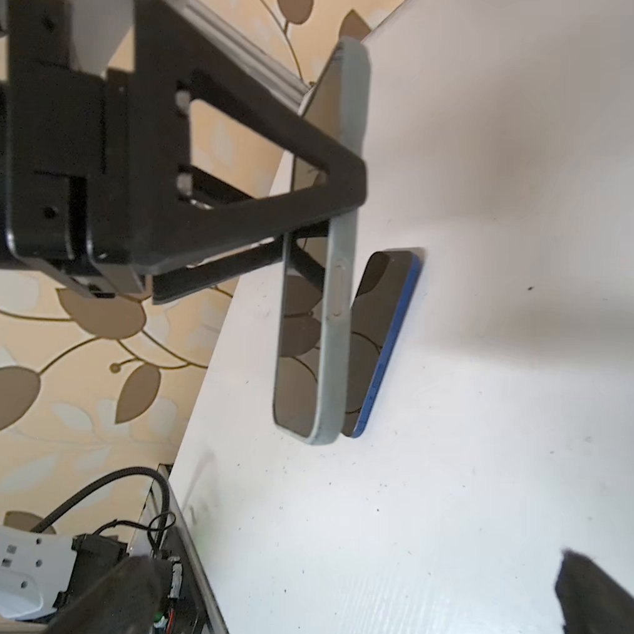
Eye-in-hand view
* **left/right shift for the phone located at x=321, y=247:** 1.2 cm left
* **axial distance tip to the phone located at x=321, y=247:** 9.9 cm
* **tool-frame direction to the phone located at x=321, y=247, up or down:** up
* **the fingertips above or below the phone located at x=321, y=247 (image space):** below
